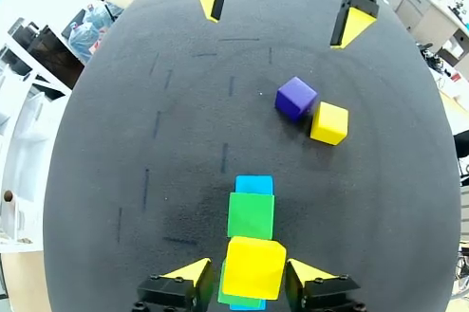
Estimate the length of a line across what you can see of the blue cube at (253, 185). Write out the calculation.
True size ~ 3.0 cm
Opposite edges: (235, 185), (272, 185)
Apparent size = 272 - 235 = 37 px
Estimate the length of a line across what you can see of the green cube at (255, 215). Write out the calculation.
True size ~ 2.9 cm
Opposite edges: (229, 214), (272, 217)
Apparent size = sqrt((272 - 229)**2 + (217 - 214)**2) = 43 px
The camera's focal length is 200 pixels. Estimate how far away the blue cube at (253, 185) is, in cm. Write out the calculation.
Distance = focal length * true size / apparent size = 200 * 3.0 / 37 = 16.2 cm
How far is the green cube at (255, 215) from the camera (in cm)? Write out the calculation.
Distance = focal length * true size / apparent size = 200 * 2.9 / 43 = 13.5 cm
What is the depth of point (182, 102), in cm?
21.0
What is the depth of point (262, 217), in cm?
13.1
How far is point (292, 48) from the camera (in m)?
0.224
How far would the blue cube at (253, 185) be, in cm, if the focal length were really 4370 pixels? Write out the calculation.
Distance = focal length * true size / apparent size = 4370 * 3.0 / 37 = 354.3 cm
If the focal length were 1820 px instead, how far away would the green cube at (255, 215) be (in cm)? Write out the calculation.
Distance = focal length * true size / apparent size = 1820 * 2.9 / 43 = 122.7 cm
